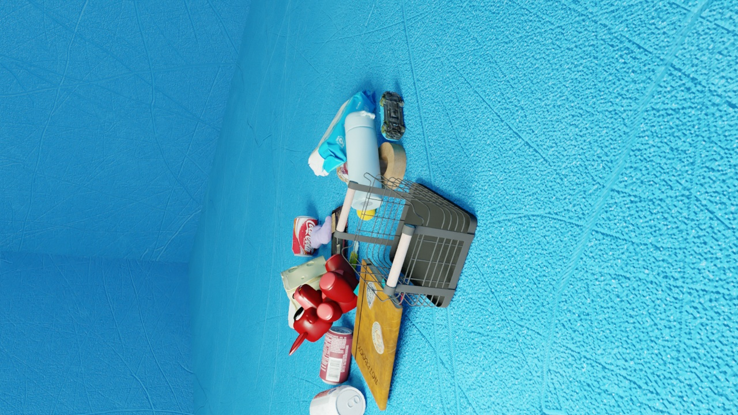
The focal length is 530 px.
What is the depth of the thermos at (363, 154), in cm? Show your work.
Edge pixels: (358, 111), (367, 210)
Physical span parallel to the image plane ≈ 20.1 cm
Span in the image = sqrt((367 - 358)^2 + (210 - 111)^2) = 99 px
Depth = focal length * physical span / span in the image = 530 * 20.1 / 99 = 107.6 cm
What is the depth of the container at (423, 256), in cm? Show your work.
Edge pixels: (334, 233), (459, 276)
Physical span parallel to the image plane ≈ 22.1 cm
Span in the image = sqrt((459 - 334)^2 + (276 - 233)^2) = 132 px
Depth = focal length * physical span / span in the image = 530 * 22.1 / 132 = 88.7 cm
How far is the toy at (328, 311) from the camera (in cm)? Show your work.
Edge pixels: (341, 255), (289, 355)
Physical span parallel to the image plane ≈ 24.1 cm
Span in the image = sqrt((341 - 289)^2 + (355 - 255)^2) = 113 px
Depth = focal length * physical span / span in the image = 530 * 24.1 / 113 = 113.0 cm
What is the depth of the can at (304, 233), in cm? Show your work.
Edge pixels: (306, 216), (302, 256)
Physical span parallel to the image plane ≈ 10.9 cm
Span in the image = sqrt((306 - 302)^2 + (256 - 216)^2) = 40 px
Depth = focal length * physical span / span in the image = 530 * 10.9 / 40 = 144.4 cm
